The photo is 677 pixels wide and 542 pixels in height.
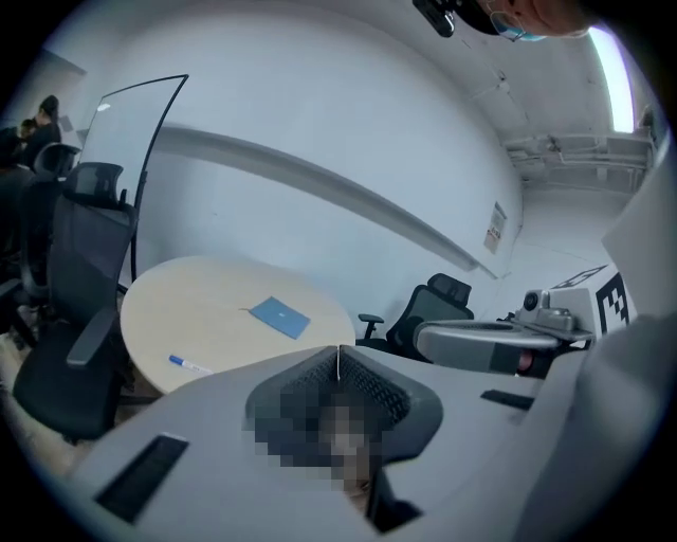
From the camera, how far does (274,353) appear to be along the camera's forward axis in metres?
0.449

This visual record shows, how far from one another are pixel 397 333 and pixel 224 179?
1.770m

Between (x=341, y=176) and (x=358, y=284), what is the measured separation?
2.804 feet

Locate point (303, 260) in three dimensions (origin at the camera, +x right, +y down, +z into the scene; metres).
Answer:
(-0.274, -0.067, 1.205)

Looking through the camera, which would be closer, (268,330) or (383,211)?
(268,330)

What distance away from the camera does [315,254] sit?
121.0 cm

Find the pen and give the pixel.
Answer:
(189, 365)

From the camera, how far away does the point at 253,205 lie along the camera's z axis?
3.303ft

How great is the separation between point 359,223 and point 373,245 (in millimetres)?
215

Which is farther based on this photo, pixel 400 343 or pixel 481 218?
pixel 481 218

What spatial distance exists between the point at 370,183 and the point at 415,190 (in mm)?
376

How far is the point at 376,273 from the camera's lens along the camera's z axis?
1.365m

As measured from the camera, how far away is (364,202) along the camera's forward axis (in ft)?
3.784

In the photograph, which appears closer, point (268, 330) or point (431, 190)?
point (268, 330)

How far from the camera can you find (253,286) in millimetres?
766

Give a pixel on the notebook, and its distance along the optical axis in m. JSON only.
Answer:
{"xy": [279, 314], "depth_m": 0.638}

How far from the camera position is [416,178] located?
105.6 centimetres

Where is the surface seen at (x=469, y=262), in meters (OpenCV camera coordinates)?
(1.540, -0.090, 1.580)

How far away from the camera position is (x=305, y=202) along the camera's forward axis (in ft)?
3.523
